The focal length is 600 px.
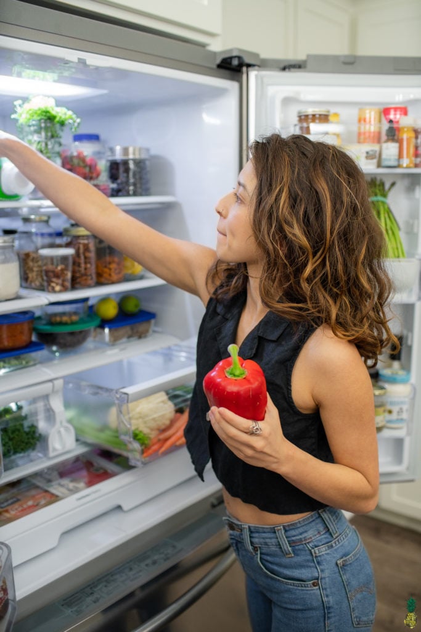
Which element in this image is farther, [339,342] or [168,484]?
[168,484]

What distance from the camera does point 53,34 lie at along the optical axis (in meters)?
1.10

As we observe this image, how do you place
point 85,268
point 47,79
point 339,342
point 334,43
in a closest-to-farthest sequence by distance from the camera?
point 339,342
point 47,79
point 85,268
point 334,43

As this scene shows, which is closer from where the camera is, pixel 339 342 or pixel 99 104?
pixel 339 342

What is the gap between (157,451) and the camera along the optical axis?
58.7 inches

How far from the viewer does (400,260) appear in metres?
1.58

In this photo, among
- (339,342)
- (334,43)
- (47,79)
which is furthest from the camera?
(334,43)

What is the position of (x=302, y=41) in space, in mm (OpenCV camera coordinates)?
(374, -1110, 2441)

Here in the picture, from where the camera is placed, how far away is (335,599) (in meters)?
1.05

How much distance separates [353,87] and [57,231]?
0.85 m

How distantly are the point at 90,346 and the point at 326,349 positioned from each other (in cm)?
85

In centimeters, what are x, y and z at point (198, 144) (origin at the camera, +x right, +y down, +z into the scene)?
(-3, -47, 164)

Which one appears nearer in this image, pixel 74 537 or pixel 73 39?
pixel 73 39

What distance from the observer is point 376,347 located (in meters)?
1.06

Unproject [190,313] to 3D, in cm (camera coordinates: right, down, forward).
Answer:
(-6, -1, 179)

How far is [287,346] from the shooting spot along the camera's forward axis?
102cm

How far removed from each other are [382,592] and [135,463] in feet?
4.00

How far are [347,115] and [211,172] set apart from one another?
1.33 ft

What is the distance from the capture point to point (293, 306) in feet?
3.31

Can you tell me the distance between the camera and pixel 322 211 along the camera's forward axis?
1.00 meters

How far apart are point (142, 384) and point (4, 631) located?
591mm

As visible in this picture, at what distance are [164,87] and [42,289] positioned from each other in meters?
0.57

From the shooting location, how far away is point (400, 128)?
1535 mm
